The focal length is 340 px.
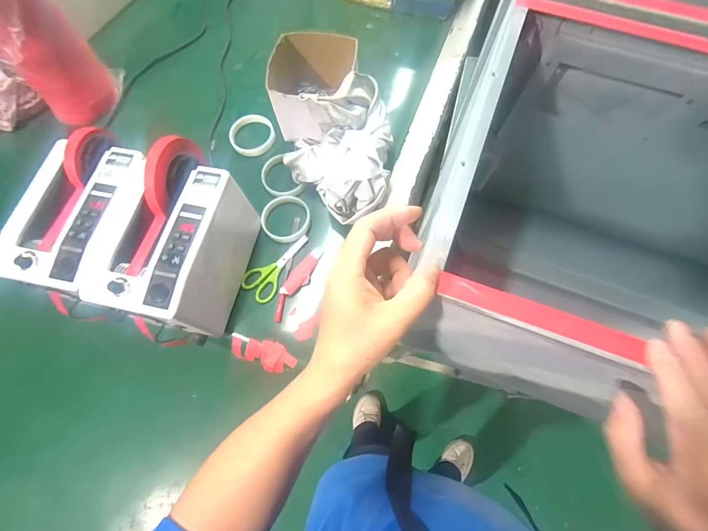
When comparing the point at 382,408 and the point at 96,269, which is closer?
the point at 96,269

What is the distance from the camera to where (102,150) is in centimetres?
49.4

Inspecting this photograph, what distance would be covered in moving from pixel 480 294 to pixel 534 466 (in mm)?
1172

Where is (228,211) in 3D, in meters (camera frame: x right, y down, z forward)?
(-0.178, -0.077, 0.481)

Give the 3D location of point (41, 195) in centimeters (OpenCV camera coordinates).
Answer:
(-43.5, -9.8, 46.9)

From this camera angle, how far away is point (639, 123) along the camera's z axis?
396 mm

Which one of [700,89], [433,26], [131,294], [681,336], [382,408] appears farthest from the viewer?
[382,408]

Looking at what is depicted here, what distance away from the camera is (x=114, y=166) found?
475 millimetres

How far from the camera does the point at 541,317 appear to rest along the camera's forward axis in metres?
0.219

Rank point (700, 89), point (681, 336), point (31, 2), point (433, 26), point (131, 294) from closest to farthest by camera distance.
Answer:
1. point (681, 336)
2. point (700, 89)
3. point (131, 294)
4. point (31, 2)
5. point (433, 26)

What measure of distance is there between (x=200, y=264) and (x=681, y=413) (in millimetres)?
464

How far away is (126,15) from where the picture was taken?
31.00 inches

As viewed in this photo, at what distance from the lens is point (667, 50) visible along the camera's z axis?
30.7 cm

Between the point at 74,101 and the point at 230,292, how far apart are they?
51.1 centimetres

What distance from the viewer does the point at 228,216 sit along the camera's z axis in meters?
0.483

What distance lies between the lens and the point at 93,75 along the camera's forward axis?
25.69 inches

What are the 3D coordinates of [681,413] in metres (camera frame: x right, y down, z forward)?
(0.185, 0.084, 0.190)

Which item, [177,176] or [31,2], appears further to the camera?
[31,2]

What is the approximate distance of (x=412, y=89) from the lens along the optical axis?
32.82 inches

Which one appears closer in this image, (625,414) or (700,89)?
(625,414)

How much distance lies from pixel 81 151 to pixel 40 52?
0.826 ft

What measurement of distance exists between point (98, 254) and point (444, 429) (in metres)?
1.079

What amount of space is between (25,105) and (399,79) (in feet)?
2.618
